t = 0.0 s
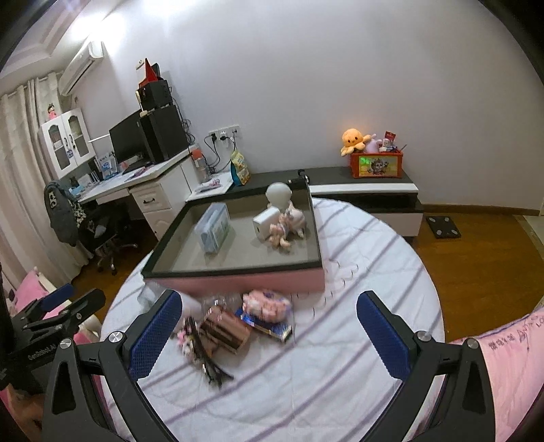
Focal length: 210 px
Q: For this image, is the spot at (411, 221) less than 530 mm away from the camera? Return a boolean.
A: False
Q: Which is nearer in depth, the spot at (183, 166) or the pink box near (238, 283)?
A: The pink box near (238, 283)
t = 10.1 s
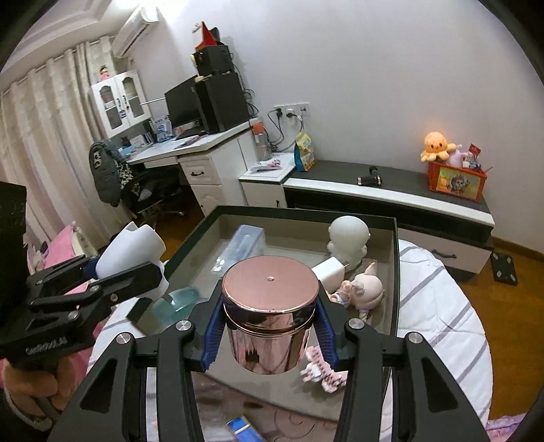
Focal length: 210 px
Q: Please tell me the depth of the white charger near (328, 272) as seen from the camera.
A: 208 mm
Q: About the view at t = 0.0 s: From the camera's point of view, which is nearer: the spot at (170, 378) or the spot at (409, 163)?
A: The spot at (170, 378)
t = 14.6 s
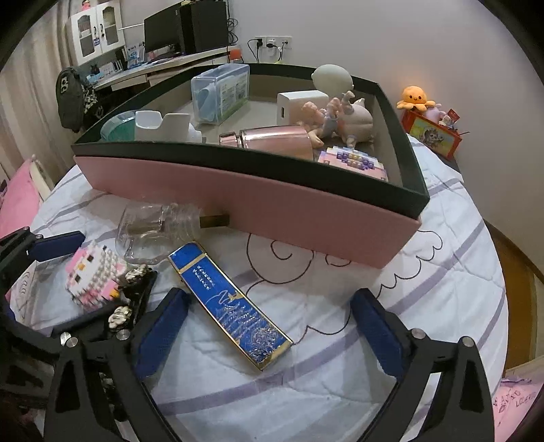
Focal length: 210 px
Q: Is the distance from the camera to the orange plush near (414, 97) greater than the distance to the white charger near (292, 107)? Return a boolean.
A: True
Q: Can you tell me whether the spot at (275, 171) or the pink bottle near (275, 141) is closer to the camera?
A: The spot at (275, 171)
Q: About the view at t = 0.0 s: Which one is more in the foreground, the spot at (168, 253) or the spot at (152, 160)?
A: The spot at (168, 253)
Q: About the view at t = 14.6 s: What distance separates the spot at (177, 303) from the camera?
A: 92 mm
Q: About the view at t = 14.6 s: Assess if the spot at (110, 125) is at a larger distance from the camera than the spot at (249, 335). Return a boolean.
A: True
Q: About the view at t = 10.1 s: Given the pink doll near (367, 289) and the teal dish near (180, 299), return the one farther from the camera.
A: The teal dish
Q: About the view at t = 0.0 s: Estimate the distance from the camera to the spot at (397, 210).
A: 1005 mm
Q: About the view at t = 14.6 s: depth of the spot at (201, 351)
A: 87 mm
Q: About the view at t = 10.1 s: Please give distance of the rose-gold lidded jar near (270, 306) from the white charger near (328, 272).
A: 144 mm
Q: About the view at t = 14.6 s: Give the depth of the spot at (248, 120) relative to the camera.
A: 207 mm
